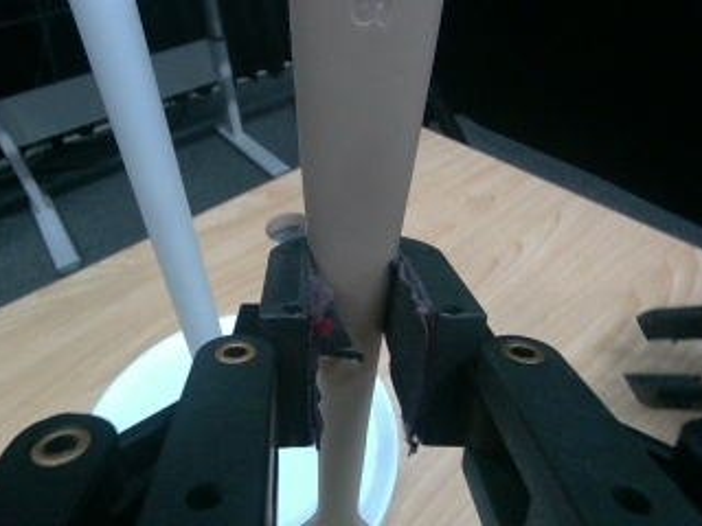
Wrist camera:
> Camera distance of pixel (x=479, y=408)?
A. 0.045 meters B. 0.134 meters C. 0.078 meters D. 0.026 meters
C
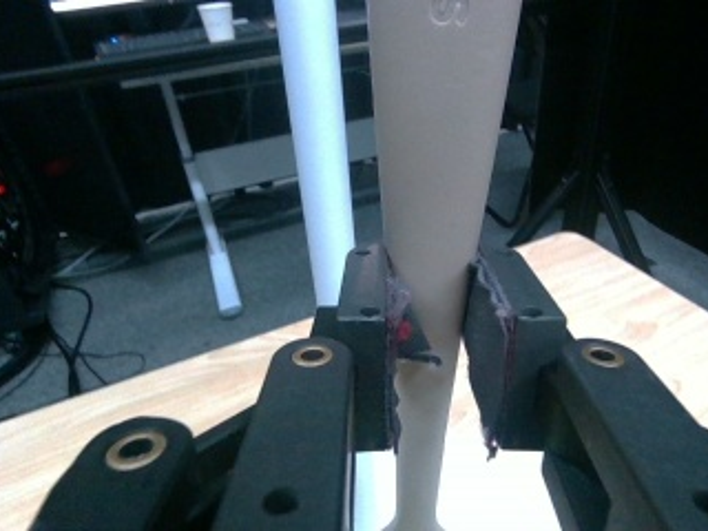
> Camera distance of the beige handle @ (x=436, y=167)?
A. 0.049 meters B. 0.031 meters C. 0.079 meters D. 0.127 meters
C
